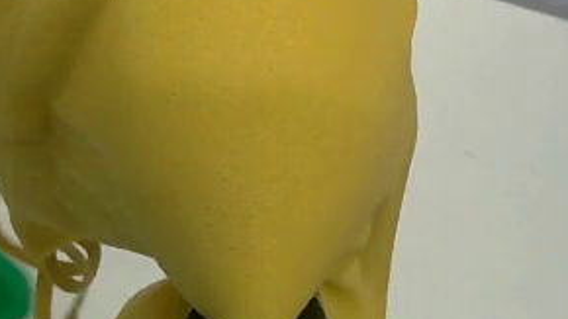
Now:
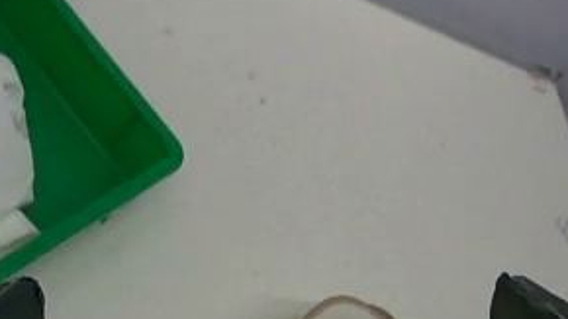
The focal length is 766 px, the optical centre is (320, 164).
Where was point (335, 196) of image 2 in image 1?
hidden
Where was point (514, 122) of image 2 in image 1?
out of view
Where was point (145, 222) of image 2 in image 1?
out of view
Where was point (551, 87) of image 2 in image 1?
out of view
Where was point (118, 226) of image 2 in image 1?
out of view
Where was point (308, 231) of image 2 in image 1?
out of view
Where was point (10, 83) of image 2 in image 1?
out of view
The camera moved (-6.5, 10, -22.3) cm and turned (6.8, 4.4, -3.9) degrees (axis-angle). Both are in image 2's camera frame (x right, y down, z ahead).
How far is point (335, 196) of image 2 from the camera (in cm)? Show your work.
In image 1: hidden, so can't triangulate
Estimated depth ≈ 72.6 cm
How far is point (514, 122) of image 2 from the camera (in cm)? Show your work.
In image 1: out of view, so can't triangulate
Estimated depth ≈ 99.7 cm
